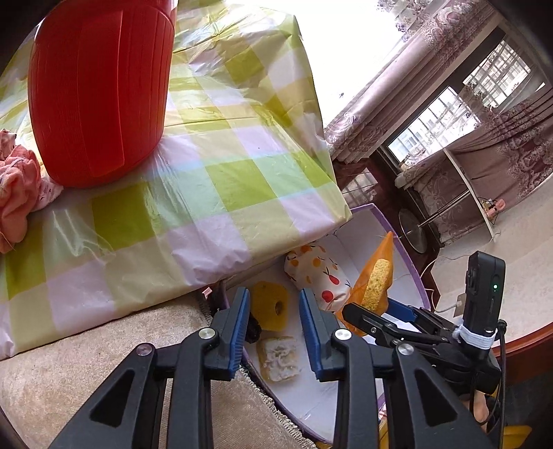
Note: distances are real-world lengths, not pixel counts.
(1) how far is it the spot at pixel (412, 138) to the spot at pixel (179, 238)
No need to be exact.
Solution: Roughly 219 cm in a straight line.
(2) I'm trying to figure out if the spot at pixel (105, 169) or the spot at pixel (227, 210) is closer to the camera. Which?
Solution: the spot at pixel (105, 169)
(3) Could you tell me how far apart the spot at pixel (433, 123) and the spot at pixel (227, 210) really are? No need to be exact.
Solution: My estimate is 211 cm.
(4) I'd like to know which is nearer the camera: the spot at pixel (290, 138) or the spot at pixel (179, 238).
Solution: The spot at pixel (179, 238).
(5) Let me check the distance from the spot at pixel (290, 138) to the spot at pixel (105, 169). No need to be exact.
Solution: Just about 23 cm.
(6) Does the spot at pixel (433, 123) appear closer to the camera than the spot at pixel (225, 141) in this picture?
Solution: no
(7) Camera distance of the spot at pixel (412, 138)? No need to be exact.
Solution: Somewhere near 154 cm.
